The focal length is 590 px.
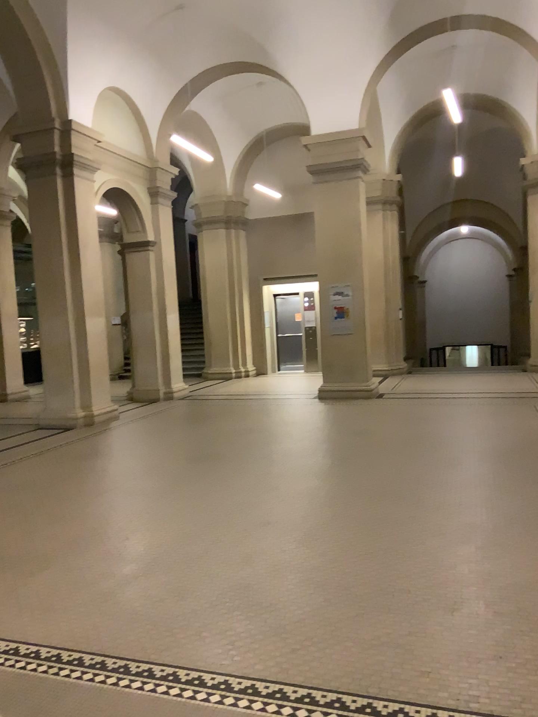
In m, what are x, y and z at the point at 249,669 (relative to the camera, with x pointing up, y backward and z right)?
(-1.41, -2.62, -0.08)

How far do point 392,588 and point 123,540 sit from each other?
194 centimetres

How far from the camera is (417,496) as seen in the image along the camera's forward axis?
4828mm

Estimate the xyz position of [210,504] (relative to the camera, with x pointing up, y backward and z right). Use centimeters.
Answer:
(-127, -490, -48)

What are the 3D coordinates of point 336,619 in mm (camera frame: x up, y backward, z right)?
(-1364, -3021, 348)

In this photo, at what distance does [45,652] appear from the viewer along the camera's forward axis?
2852 mm

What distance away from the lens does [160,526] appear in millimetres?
4453

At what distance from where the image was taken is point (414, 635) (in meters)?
2.83

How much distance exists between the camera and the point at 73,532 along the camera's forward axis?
14.5 ft

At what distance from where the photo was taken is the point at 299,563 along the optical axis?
3.72m

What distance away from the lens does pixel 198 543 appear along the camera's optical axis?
4105 mm

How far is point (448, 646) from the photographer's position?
2723mm

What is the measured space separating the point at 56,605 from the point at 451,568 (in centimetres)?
228

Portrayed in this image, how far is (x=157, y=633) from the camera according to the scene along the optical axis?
2.97 m
